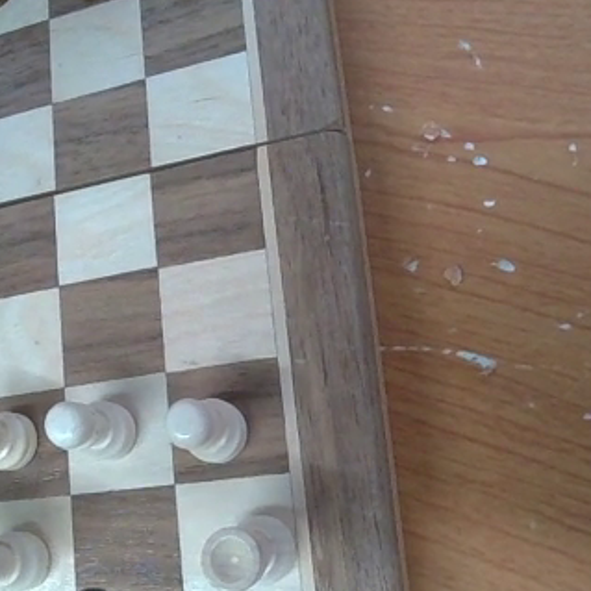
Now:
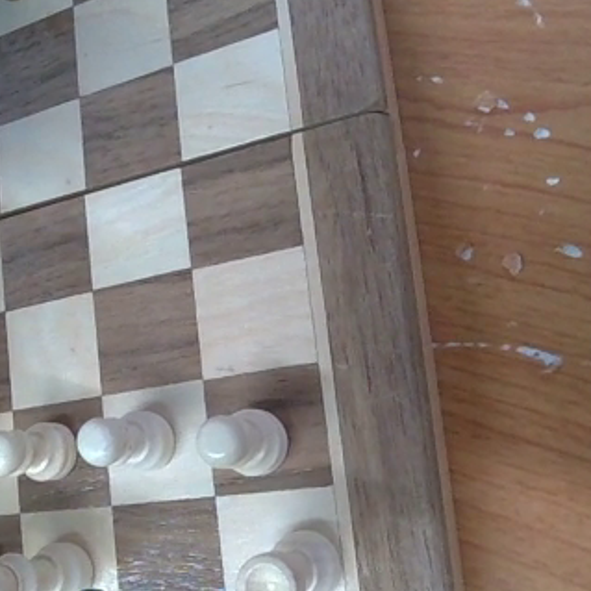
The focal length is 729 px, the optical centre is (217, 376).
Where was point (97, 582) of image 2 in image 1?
[53, 571]
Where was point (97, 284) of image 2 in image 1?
[63, 280]
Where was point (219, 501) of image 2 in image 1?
[178, 488]
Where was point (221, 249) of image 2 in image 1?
[187, 250]
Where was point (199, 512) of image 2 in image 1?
[158, 500]
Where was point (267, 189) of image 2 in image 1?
[232, 196]
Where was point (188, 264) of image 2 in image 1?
[154, 263]
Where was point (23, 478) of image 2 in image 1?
out of view
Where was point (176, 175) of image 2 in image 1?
[146, 179]
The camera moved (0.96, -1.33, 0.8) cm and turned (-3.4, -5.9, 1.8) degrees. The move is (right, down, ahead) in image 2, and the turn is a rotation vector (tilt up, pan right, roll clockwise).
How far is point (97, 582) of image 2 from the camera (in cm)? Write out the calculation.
In image 1: (53, 571)
Lens distortion: small
Corrected for the turn = (53, 571) rotated by (3.4, 5.9, -1.8) degrees = (137, 526)
Parallax in y = 526 - 582 = -56 px
Pixels from centre = 526 - 376 = 150 px
Depth = (focal length * move down - pixels from centre * move ahead) / parallax = (729 * (-1.33) - 150 * 0.8) / (-56) = (-969.57 - 120) / (-56) = -1089.57 / (-56) = 19.5 cm
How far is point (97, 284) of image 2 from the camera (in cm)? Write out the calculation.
In image 1: (63, 280)
Lens distortion: small
Corrected for the turn = (63, 280) rotated by (3.4, 5.9, -1.8) degrees = (135, 241)
Parallax in y = 241 - 284 = -43 px
Pixels from centre = 241 - 376 = -135 px
Depth = (focal length * move down - pixels from centre * move ahead) / parallax = (729 * (-1.33) - (-135) * 0.8) / (-43) = (-969.57 - (-108)) / (-43) = -861.57 / (-43) = 20.0 cm
